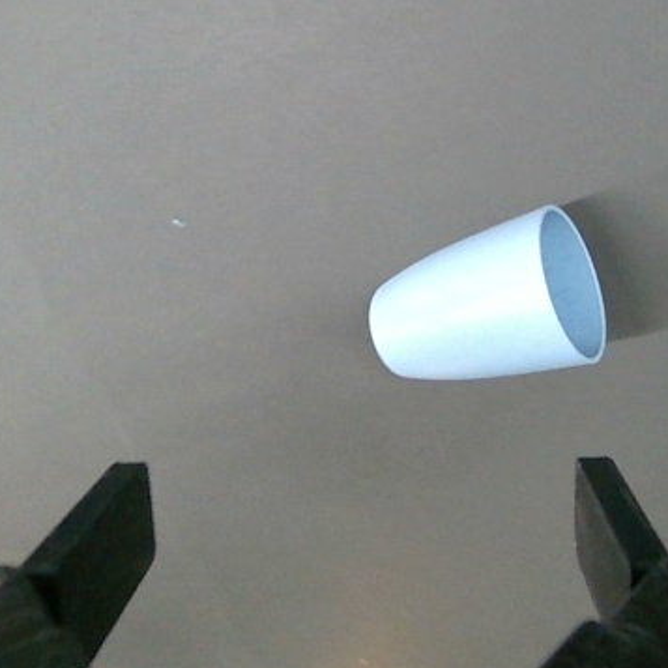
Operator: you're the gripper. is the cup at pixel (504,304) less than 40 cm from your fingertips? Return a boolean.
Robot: True
